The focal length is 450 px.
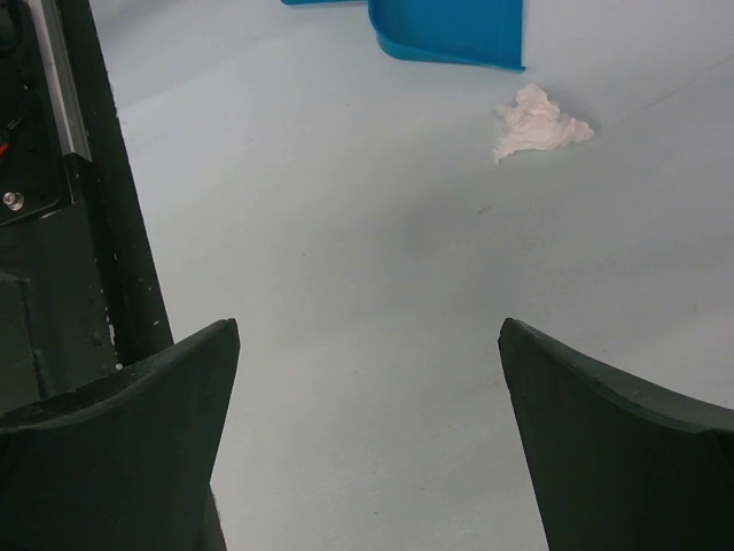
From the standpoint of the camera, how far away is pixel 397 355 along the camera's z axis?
0.972ft

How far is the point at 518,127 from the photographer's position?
1.019 feet

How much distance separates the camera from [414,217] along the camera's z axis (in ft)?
1.024

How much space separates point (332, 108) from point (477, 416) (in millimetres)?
241

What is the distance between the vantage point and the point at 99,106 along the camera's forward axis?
0.368 metres

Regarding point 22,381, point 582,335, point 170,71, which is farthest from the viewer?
point 170,71

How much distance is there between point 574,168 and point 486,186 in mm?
61

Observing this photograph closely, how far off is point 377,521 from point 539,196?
0.780ft

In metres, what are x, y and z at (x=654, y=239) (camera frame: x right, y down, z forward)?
(0.189, -0.021, 0.290)

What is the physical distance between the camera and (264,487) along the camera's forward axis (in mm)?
291

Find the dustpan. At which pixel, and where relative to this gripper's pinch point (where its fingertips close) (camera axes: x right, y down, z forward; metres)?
(453, 29), offset (0.066, -0.198, 0.183)

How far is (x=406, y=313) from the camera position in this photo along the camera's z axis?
0.300m

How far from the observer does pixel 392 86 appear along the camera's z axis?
0.333 metres

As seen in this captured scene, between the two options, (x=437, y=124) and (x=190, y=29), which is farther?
(x=190, y=29)

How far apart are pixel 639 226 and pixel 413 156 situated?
159 mm

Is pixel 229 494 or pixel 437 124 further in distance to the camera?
pixel 437 124

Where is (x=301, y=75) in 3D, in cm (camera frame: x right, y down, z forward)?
(-5.1, -15.1, 34.5)

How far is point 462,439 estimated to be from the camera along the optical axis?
0.282 m
